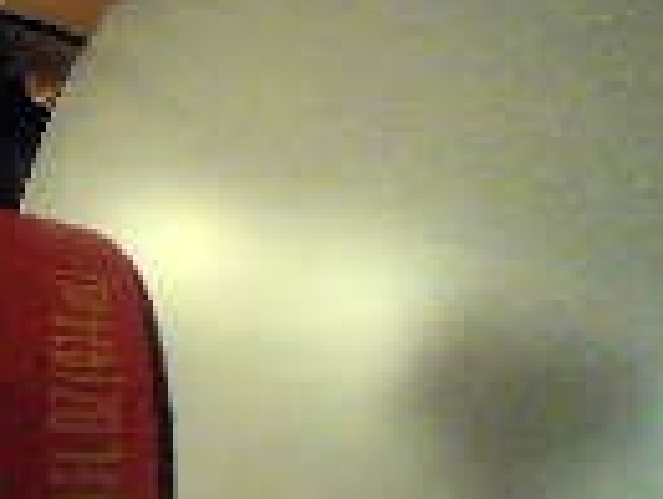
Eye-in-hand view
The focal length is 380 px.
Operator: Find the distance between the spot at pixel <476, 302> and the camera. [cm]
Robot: Around 15.6 cm.
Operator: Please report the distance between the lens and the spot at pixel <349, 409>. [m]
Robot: Approximately 0.171 m.
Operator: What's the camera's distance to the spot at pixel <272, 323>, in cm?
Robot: The camera is 20.2 cm from the spot at pixel <272, 323>.
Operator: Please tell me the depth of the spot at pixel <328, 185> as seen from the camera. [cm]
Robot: It's 20.4 cm away.
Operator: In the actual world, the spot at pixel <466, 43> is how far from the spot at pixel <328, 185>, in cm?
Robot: They're about 10.1 cm apart.
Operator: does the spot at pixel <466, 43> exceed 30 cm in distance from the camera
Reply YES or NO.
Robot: NO.
